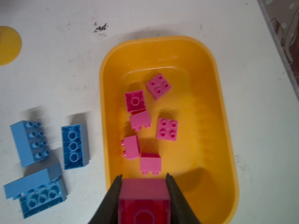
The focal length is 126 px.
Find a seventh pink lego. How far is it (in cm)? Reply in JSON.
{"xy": [144, 196], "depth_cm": 6.8}
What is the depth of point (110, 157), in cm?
16.3
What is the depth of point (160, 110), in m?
0.23
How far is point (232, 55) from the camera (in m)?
0.25
